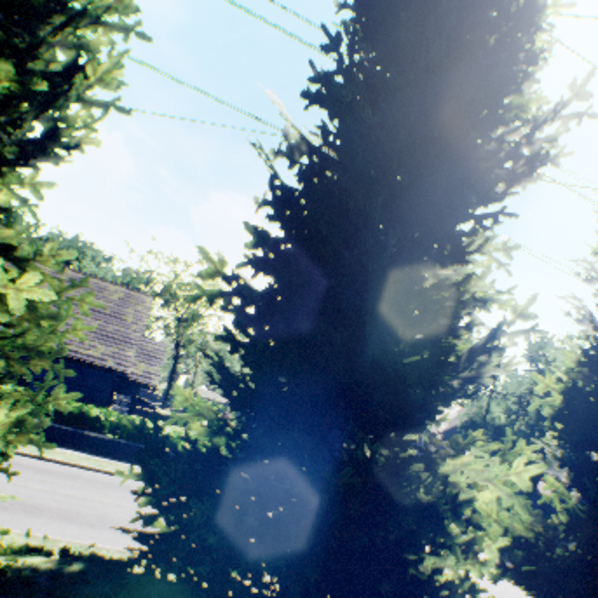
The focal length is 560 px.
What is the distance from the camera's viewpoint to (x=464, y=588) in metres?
5.56

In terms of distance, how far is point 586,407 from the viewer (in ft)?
28.2

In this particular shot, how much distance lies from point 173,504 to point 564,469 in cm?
732

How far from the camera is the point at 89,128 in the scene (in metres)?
7.20

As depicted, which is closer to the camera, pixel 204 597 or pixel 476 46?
pixel 204 597

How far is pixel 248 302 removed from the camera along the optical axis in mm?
6690

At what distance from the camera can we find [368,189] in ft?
20.8

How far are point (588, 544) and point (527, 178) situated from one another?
17.2ft

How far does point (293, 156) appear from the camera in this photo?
7758 millimetres

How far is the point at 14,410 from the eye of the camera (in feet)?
17.9

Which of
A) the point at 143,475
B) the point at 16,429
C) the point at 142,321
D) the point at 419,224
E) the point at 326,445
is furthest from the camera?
the point at 142,321

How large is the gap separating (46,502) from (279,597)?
8766 mm

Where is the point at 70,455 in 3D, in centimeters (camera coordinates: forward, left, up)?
(1987, 798, -560)

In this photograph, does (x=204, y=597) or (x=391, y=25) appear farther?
(x=391, y=25)

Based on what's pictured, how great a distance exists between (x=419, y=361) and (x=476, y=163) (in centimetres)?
252

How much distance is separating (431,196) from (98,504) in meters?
11.6

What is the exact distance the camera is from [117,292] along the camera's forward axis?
1197 inches

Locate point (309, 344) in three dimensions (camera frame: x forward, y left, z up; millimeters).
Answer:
(5950, -125, -502)

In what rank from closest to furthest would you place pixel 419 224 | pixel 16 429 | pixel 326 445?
pixel 16 429 < pixel 326 445 < pixel 419 224

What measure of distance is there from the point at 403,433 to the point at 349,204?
279 centimetres

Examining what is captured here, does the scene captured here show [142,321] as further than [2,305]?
Yes

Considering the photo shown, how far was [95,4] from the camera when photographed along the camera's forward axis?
643 centimetres

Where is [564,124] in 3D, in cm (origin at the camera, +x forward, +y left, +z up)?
(702, -329, 211)
